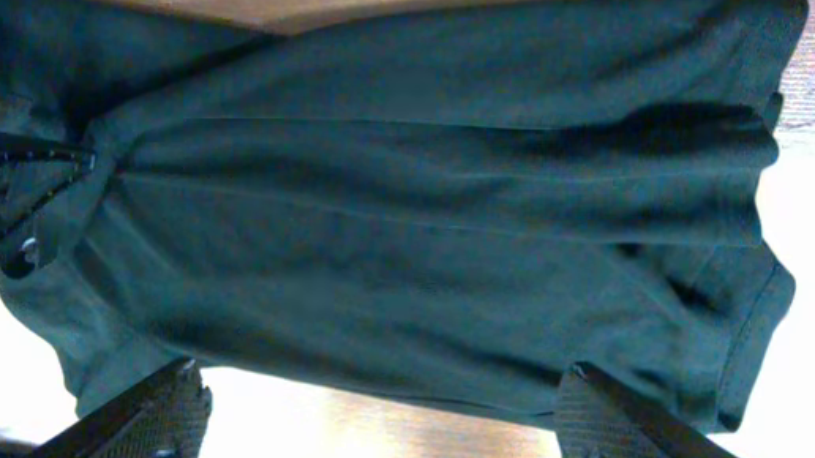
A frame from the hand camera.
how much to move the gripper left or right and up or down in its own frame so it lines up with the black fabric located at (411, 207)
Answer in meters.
To line the gripper up with the black fabric located at (411, 207) in its own frame, it should move 0.018 meters to the right and 0.068 meters down.
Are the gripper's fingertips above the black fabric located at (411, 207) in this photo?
No.
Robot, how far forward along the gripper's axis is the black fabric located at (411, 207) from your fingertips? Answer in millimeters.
About 221 millimeters along the axis.
